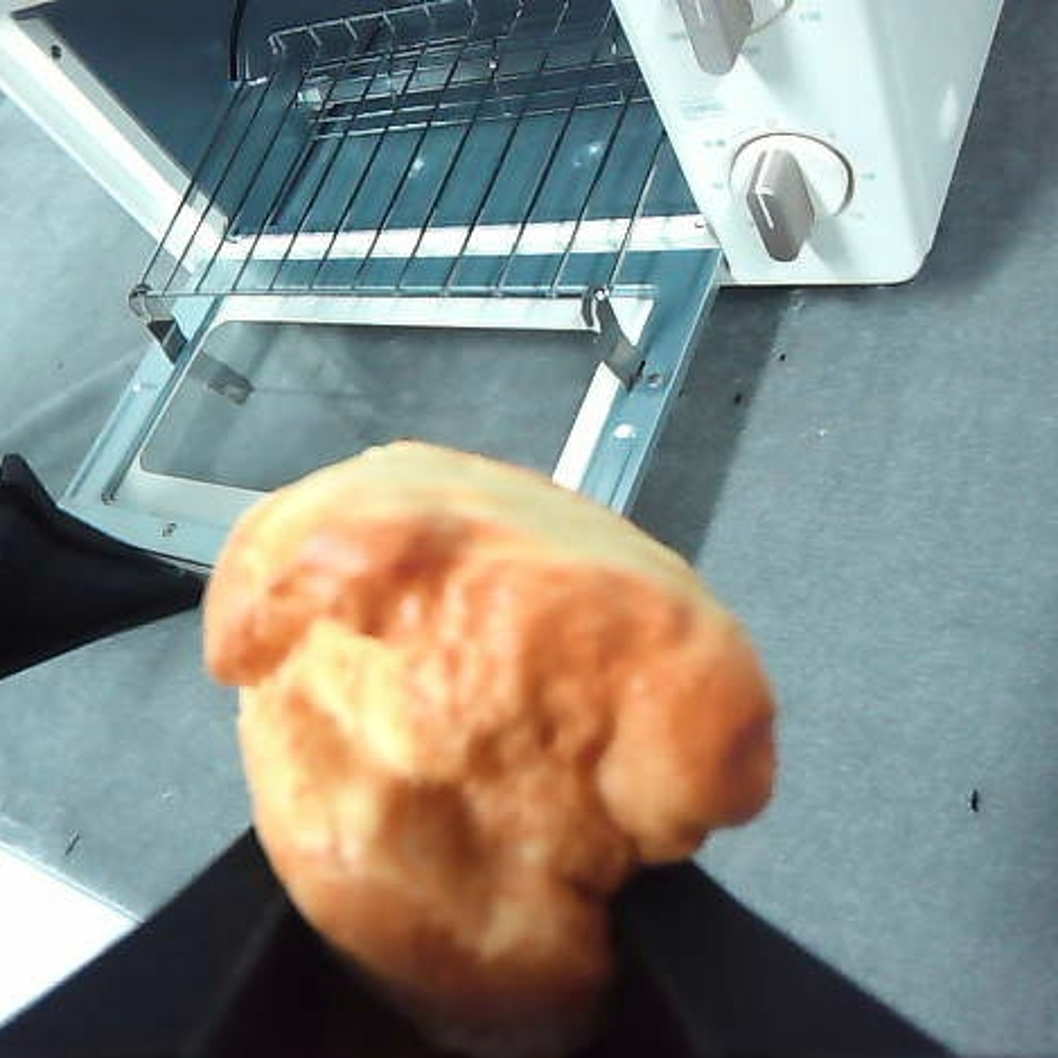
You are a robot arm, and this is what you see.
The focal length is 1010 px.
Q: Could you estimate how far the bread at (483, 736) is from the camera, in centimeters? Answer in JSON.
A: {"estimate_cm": 7.7}
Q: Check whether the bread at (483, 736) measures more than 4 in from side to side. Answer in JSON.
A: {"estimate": false}
